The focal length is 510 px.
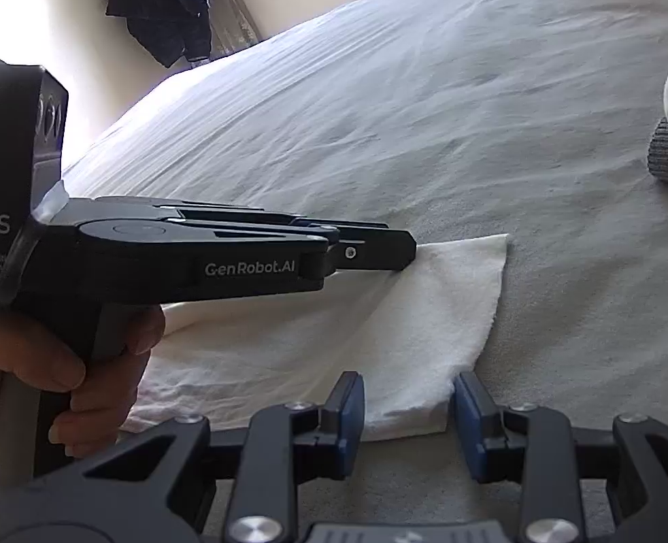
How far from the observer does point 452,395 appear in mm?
153

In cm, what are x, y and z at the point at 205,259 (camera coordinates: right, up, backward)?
(-3.9, 0.4, -15.1)

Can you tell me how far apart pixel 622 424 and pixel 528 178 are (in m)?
0.180

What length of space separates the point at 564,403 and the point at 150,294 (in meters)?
0.129

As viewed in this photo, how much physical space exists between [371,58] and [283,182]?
0.983 ft

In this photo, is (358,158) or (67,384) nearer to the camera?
(67,384)

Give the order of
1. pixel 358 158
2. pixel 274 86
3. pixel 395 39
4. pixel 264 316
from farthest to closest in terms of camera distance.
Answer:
pixel 274 86
pixel 395 39
pixel 358 158
pixel 264 316

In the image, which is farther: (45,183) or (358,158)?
(358,158)

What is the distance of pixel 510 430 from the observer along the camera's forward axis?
0.314 feet

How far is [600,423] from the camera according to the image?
0.126 meters

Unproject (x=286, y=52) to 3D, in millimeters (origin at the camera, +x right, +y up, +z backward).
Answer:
(-113, 464, -1013)

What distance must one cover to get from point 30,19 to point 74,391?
2.536m

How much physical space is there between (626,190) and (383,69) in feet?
1.295

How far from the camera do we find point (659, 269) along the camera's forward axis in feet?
0.510

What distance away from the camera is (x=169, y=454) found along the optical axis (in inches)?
3.05

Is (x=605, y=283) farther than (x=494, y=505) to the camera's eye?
Yes

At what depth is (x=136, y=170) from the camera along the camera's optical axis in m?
0.774

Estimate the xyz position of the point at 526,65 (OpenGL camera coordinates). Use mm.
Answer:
(145, 160, -348)

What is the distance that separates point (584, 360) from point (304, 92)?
552 millimetres

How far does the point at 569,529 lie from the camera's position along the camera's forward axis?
54mm

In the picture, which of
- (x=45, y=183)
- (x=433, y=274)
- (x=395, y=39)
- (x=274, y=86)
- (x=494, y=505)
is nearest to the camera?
(x=494, y=505)

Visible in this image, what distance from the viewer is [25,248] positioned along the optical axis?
135 mm

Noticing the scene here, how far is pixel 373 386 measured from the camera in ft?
0.579
